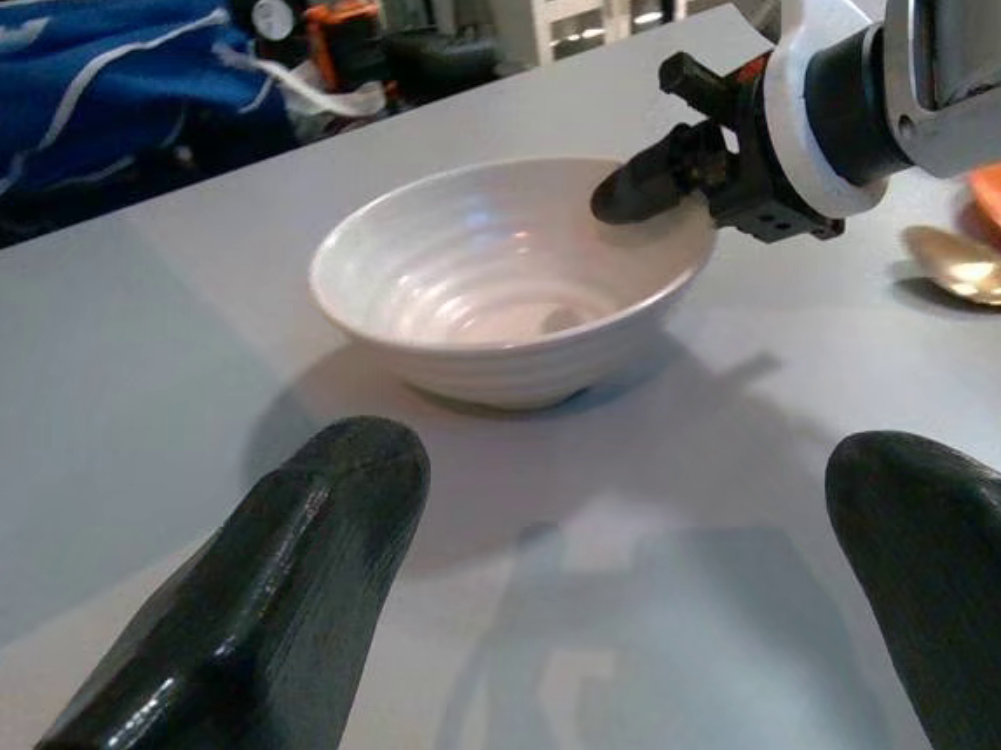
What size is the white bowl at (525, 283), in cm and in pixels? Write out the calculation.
Physical size: about 14.0 cm
Opposite edges: (311, 283), (686, 283)
Apparent size = 686 - 311 = 375 px
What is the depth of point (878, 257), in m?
0.354
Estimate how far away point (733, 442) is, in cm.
26.7
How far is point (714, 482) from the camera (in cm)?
25.2
